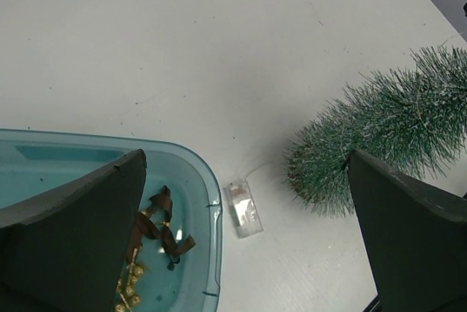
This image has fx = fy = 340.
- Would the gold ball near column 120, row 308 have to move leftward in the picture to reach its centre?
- no
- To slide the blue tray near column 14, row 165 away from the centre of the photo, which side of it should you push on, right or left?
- right
